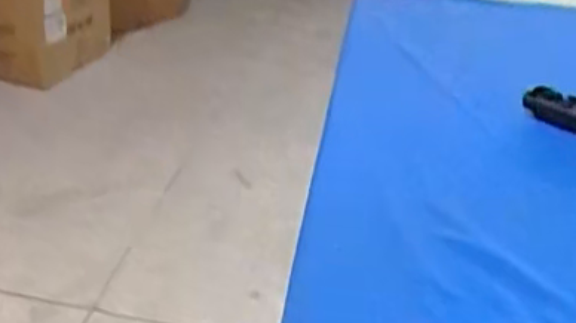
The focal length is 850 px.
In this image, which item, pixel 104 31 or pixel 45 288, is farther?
pixel 104 31

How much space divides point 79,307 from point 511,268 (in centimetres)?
125.7

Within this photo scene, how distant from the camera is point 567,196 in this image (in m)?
1.188

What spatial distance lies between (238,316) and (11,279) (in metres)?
0.539

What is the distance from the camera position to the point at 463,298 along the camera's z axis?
0.814 meters

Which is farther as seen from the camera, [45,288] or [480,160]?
[45,288]

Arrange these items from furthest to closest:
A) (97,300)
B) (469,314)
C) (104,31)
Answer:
(104,31), (97,300), (469,314)

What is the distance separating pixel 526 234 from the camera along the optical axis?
124.1 centimetres

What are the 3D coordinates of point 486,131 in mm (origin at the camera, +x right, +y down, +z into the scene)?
(276, -42, 1211)

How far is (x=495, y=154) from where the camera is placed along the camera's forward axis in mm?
1222

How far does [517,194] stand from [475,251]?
0.384 metres

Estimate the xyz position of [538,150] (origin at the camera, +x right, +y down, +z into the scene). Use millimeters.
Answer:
(337, -14, 1176)

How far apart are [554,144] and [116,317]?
3.472 feet

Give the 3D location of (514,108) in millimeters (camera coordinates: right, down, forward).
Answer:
(306, -71, 1181)

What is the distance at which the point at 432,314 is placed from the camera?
822mm

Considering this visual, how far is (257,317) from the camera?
6.265 ft

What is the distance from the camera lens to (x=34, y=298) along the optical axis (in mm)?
1850

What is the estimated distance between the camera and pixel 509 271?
0.836 m

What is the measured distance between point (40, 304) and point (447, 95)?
1077 mm

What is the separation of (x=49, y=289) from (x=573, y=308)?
140.8 centimetres

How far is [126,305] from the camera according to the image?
187.9 cm

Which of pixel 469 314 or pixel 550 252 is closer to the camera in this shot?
pixel 469 314

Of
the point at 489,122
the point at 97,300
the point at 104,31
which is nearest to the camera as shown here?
the point at 489,122
